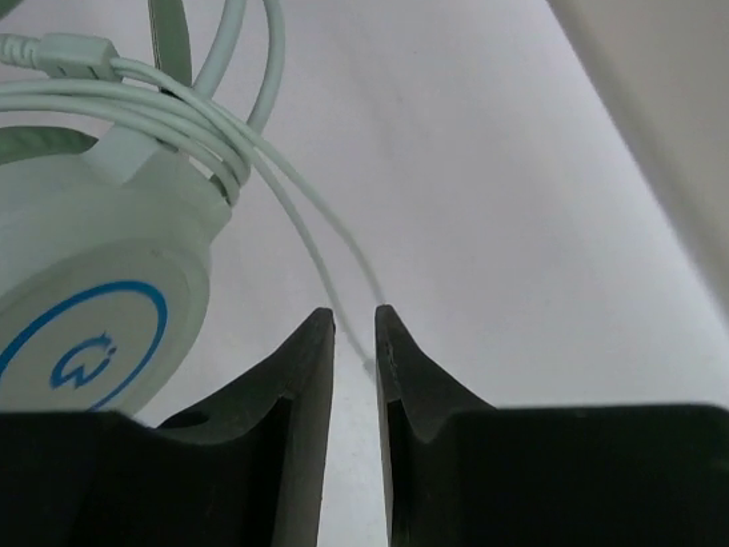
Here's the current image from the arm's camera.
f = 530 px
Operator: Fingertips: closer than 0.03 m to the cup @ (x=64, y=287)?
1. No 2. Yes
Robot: 1
